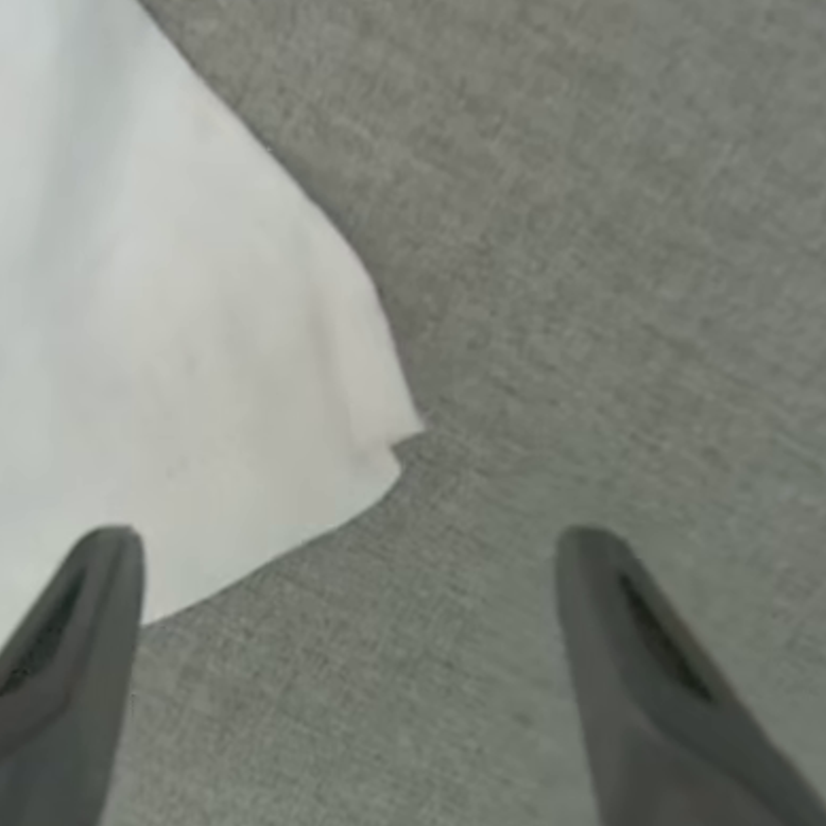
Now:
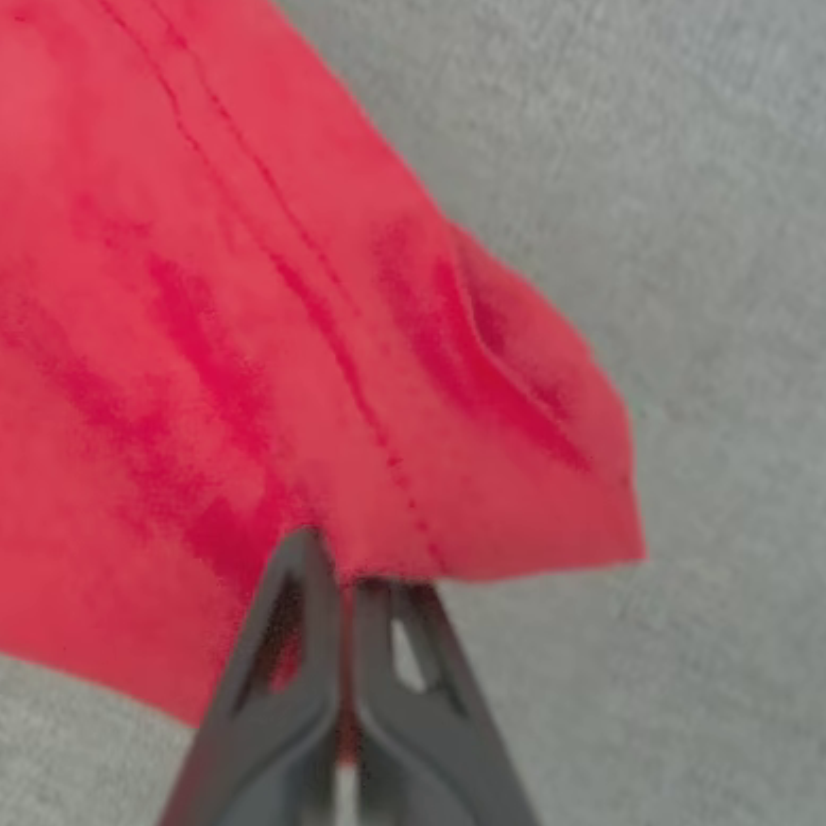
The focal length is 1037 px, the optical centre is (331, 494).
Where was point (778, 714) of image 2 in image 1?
out of view
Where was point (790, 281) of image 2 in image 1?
out of view
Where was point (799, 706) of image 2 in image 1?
out of view
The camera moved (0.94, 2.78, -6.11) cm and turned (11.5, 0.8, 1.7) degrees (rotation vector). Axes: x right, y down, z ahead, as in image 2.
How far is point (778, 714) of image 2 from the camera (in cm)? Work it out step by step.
Same point in image 1: out of view, so can't triangulate
Estimated depth ≈ 21.9 cm
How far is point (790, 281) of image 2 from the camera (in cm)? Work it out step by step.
Same point in image 1: out of view, so can't triangulate
Estimated depth ≈ 21.5 cm
